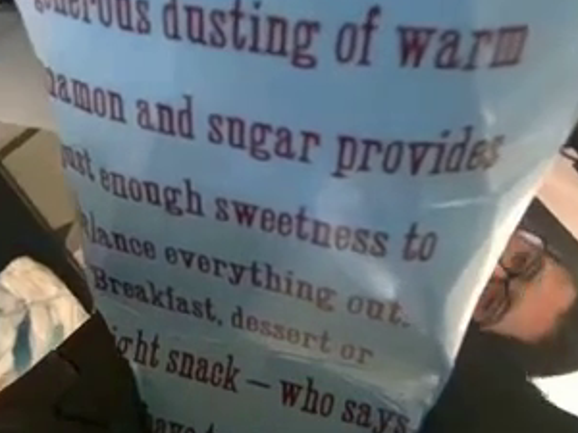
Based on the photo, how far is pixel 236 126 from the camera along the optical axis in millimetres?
61

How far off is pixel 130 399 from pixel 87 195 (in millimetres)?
23

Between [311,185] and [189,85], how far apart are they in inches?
0.61

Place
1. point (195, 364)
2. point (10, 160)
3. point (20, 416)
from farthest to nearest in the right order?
point (10, 160) > point (195, 364) > point (20, 416)

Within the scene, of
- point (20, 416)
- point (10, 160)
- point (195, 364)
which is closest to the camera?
point (20, 416)

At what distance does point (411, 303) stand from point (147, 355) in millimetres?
30

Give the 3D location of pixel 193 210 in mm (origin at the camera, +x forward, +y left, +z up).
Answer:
(66, 10, 1)

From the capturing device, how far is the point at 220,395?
0.076m

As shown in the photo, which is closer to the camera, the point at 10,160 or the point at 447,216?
the point at 447,216

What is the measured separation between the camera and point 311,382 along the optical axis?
0.074 m

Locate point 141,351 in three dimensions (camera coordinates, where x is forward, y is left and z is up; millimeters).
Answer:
(72, 17, -16)

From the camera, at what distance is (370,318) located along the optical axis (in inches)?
2.77

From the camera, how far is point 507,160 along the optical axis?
0.208 feet

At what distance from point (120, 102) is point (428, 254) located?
0.115 ft

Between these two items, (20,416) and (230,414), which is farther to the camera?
(230,414)

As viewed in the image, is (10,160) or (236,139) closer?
(236,139)

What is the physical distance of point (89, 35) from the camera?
59 mm

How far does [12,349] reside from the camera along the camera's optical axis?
1.678m

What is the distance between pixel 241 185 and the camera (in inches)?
2.51

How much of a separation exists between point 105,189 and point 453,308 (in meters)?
0.040

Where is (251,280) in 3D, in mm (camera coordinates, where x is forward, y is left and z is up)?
(69, 4, -7)

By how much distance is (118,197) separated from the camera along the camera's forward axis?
0.222 feet

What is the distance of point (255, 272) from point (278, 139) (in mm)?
16
